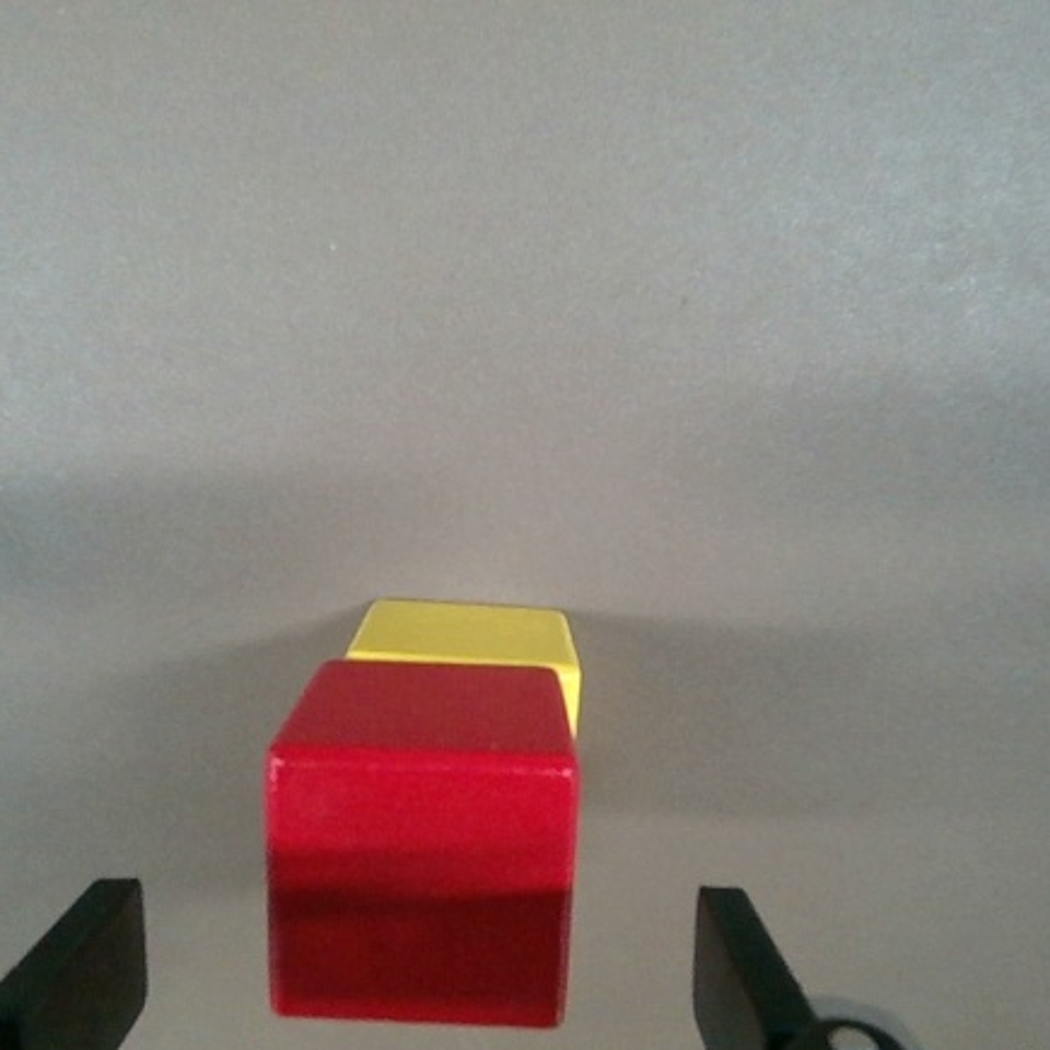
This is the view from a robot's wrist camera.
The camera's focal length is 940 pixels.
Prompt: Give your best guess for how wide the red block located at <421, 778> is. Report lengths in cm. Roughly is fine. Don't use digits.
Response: five centimetres

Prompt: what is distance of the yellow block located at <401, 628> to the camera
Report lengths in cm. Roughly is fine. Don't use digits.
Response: twenty-two centimetres

